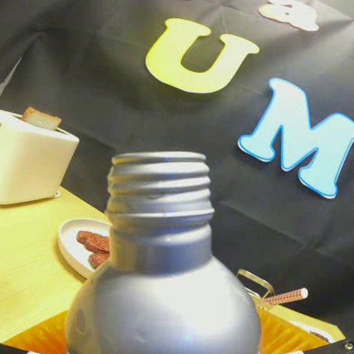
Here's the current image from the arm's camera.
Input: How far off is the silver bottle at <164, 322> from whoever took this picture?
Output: 58 mm.
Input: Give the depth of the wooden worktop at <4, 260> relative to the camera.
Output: 242 mm.
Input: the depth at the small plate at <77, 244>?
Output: 354 mm.
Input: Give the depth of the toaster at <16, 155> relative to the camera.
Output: 338 mm.
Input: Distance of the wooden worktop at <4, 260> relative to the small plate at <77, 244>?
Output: 127 mm.
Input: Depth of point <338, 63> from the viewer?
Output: 689 mm.
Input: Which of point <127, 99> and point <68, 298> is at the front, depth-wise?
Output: Point <68, 298>.
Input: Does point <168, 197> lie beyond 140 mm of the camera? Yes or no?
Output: No.
